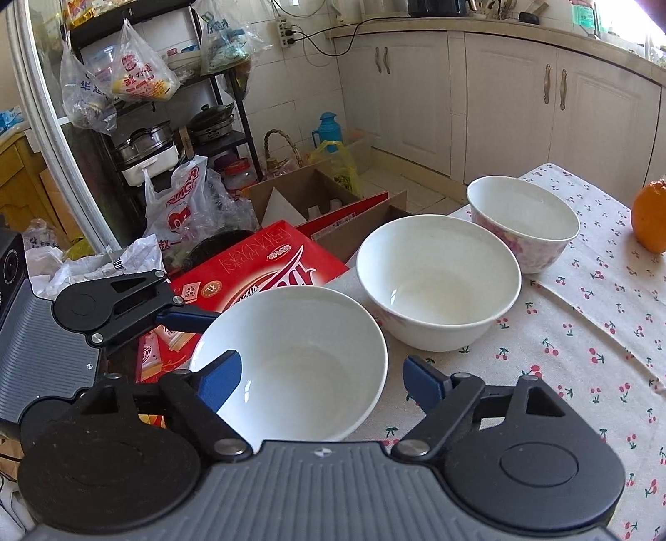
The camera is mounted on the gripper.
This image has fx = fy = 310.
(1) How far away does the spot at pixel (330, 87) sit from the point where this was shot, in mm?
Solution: approx. 1515 mm
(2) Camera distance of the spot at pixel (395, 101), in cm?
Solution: approx. 130.3 cm
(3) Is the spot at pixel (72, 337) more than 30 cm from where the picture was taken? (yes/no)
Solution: no
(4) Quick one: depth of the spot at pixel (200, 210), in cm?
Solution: approx. 99.6 cm
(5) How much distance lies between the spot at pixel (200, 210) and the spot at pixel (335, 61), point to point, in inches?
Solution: approx. 47.2 in
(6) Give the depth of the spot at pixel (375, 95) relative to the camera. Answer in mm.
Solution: approx. 1387 mm
